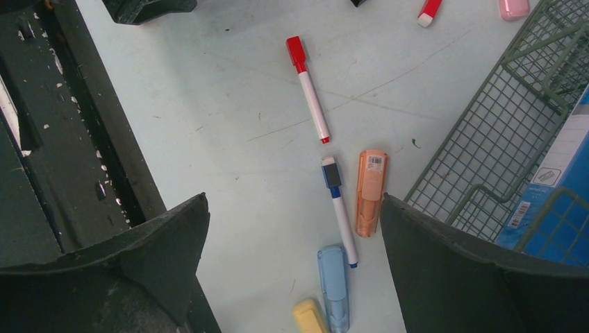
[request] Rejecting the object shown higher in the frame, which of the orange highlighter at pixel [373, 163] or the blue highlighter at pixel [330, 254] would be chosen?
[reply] The blue highlighter.
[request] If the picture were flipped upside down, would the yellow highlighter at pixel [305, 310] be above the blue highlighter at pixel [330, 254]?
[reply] Yes.
